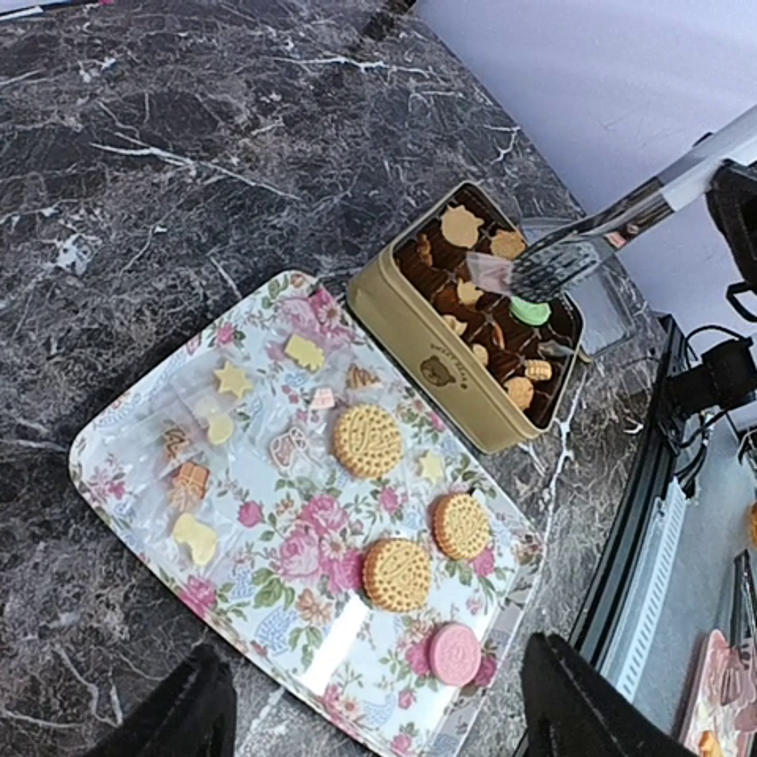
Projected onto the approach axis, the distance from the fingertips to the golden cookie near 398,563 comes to 19cm.
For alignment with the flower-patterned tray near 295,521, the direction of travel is left.
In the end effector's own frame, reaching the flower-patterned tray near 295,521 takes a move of 5cm left, 11cm down and 18cm forward.
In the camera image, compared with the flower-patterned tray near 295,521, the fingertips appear lower.
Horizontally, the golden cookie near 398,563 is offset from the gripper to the right.
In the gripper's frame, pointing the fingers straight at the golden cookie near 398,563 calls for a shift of 1cm right and 15cm down.
